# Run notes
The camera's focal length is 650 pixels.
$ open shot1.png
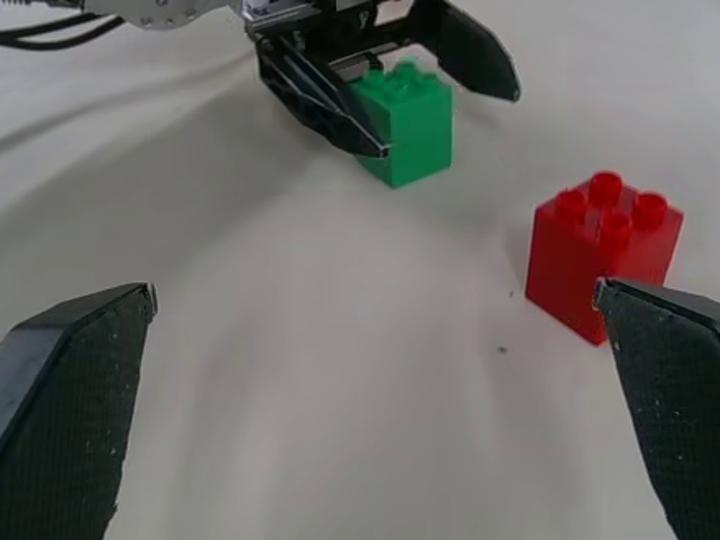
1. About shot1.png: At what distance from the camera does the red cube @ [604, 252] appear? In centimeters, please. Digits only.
18.7
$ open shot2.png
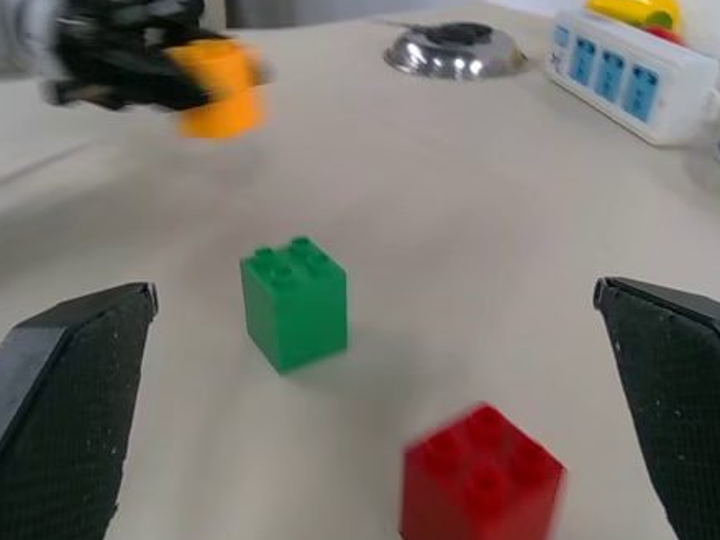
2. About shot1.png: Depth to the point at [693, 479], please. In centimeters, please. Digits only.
7.8
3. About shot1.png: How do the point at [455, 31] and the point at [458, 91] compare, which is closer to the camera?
point at [455, 31]
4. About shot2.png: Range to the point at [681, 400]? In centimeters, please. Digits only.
8.1
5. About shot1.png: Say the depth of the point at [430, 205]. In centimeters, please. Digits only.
27.2
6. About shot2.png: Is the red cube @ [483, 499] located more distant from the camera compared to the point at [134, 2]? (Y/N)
N
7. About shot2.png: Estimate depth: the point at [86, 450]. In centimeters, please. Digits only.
7.4
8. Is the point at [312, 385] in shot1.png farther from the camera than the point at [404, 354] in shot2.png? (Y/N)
N
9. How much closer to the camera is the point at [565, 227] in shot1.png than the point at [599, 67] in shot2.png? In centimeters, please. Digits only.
30.7
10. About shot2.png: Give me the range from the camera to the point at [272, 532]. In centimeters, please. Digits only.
19.8
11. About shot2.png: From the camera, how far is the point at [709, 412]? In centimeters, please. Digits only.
7.5
